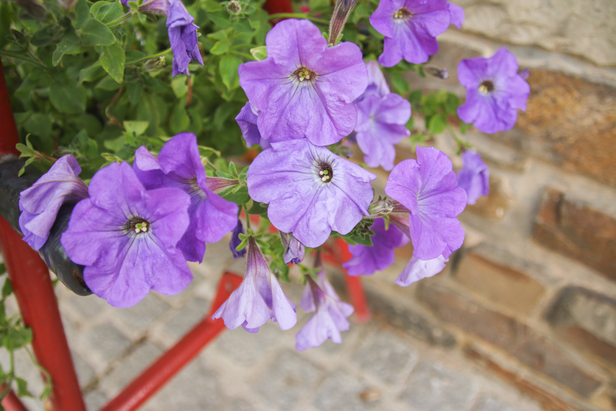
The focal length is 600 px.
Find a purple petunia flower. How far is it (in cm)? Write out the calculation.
Location: (128, 238)
Edge pixels: (107, 166), (146, 293)
Size in pixels = sqrt((146 - 107)^2 + (293 - 166)^2) = 133 px
Physical size: about 7.2 cm
Depth = focal length * physical size / size in pixels = 600 * 7.2 / 133 = 32.5 cm
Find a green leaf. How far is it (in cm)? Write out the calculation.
Location: (113, 61)
Edge pixels: (109, 45), (119, 82)
Size in pixels = sqrt((119 - 109)^2 + (82 - 45)^2) = 38 px
Physical size: about 2.4 cm
Depth = focal length * physical size / size in pixels = 600 * 2.4 / 38 = 37.9 cm
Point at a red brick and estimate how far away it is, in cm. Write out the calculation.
Location: (509, 337)
Edge pixels: (419, 287), (597, 387)
Size in pixels = sqrt((597 - 419)^2 + (387 - 287)^2) = 204 px
Physical size: about 25.1 cm
Depth = focal length * physical size / size in pixels = 600 * 25.1 / 204 = 73.8 cm
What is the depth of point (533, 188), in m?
0.647
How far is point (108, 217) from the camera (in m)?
0.325
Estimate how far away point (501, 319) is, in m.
0.733
